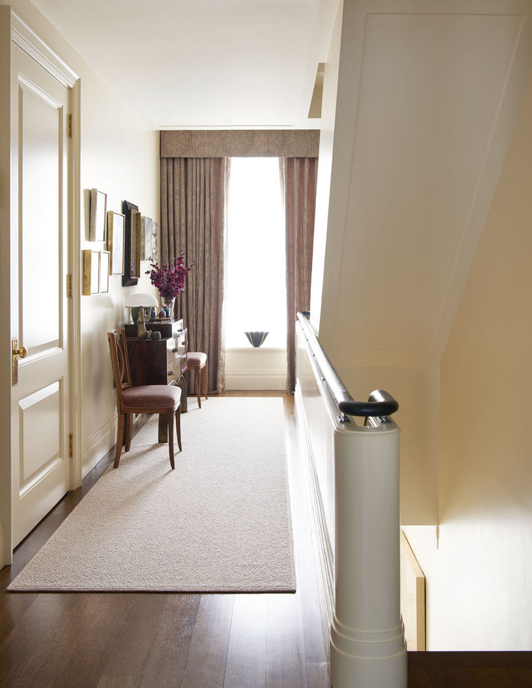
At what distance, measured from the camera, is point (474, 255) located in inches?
138

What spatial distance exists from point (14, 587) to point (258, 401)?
393 centimetres

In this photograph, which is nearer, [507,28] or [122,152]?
[507,28]

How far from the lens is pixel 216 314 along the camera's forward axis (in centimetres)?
669

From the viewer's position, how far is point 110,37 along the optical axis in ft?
11.8

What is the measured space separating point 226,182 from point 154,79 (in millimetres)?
2245

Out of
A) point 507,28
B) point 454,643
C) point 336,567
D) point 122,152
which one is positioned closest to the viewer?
point 336,567

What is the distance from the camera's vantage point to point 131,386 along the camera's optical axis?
4500mm

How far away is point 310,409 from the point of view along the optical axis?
12.3ft

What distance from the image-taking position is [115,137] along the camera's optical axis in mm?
4625

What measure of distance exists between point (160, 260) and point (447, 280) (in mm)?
3710

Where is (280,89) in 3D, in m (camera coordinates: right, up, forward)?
(0.11, 1.96, 4.61)

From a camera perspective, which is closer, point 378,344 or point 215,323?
point 378,344

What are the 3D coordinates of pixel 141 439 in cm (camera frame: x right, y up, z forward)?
(-101, -78, 484)

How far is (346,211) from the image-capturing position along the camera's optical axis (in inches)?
132

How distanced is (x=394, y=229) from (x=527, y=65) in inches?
40.6

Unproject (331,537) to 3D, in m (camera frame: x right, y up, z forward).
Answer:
(0.25, -0.73, 2.24)

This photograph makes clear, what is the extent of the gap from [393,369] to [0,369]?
258cm

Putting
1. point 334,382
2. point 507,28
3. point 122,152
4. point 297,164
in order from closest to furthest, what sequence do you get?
point 334,382
point 507,28
point 122,152
point 297,164

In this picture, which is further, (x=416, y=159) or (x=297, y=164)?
(x=297, y=164)

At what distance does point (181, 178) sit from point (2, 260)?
13.4 ft

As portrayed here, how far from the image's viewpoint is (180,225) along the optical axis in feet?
21.6

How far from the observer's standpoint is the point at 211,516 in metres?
3.29
